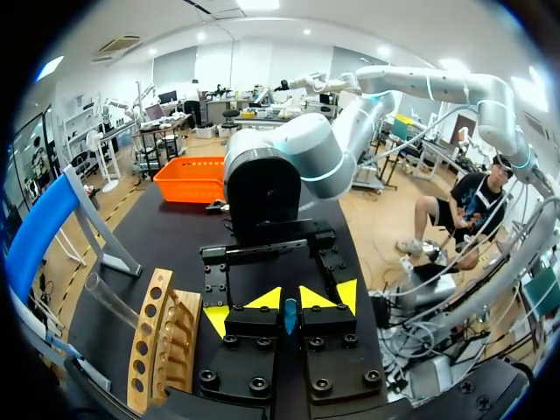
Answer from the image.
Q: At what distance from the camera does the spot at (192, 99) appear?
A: 3.4m
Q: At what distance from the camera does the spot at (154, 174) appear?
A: 1.9m
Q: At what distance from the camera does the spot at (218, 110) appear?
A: 3.2m
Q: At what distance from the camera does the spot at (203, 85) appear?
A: 3.8m
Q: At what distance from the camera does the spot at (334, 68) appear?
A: 3.6m
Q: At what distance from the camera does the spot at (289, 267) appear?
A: 0.4m
